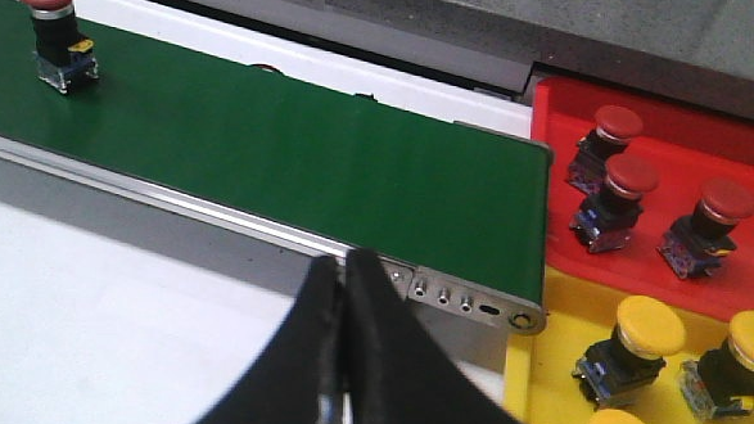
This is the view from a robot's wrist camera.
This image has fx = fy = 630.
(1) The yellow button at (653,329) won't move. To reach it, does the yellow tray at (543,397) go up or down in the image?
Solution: Up
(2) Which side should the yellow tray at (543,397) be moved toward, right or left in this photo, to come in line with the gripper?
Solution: Left
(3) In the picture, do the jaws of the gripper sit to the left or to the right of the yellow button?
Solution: Left
